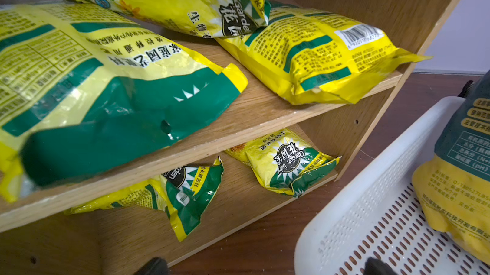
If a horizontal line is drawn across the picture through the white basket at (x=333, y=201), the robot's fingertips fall below it.
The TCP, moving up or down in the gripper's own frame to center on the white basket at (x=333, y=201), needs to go 0.033 meters down.
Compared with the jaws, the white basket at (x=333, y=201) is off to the right.
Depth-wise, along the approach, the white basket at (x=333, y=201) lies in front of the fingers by 0.074 meters.
